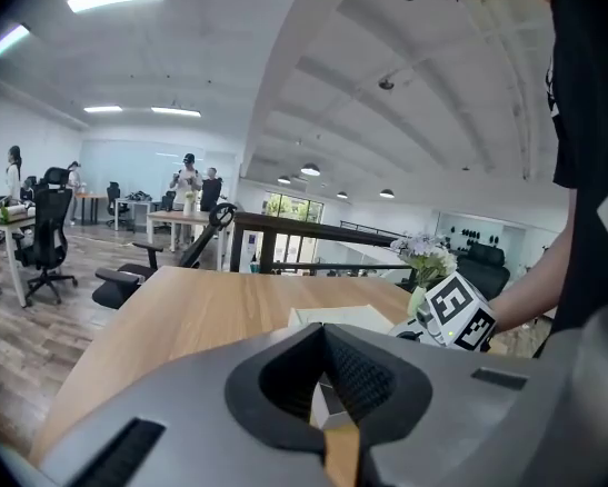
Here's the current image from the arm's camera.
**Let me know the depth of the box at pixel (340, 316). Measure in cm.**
Roughly 40.6 cm

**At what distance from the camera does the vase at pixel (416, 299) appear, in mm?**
Roughly 564 mm

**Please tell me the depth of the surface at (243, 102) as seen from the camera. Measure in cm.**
Roughly 330.3 cm

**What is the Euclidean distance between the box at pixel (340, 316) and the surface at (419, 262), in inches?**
Roughly 15.0 in

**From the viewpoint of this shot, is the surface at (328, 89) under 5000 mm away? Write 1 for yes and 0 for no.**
1

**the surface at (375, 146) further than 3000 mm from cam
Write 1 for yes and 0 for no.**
1

